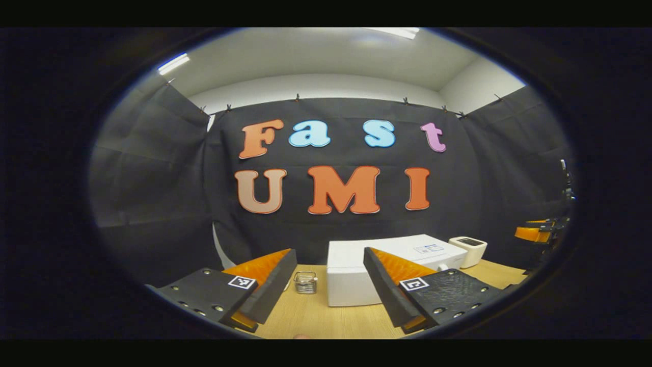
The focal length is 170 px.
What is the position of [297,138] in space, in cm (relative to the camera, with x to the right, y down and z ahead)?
(-16.7, -31.9, 90.3)

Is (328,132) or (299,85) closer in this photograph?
(328,132)

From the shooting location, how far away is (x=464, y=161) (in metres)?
0.852

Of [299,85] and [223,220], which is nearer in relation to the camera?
[223,220]

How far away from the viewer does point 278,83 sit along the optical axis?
3.881 ft

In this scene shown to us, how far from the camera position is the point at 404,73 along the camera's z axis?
3.937 feet

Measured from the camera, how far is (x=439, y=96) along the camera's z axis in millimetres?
1262

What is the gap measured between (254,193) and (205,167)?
44.3 cm

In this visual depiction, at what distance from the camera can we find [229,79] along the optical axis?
110.6 centimetres

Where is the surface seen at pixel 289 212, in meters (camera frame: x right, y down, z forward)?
(-0.196, 0.156, 0.844)

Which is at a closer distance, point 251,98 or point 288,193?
point 288,193

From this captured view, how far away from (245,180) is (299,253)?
1.846 ft

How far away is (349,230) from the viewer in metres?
0.839

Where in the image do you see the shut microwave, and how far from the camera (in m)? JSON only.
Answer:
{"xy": [356, 278], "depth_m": 0.375}

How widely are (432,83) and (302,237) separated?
88.08 inches

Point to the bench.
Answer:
(326, 318)

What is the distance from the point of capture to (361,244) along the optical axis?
592 mm

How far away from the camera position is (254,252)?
864mm

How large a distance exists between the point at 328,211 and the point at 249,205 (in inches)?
17.67

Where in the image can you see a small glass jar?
(305, 282)
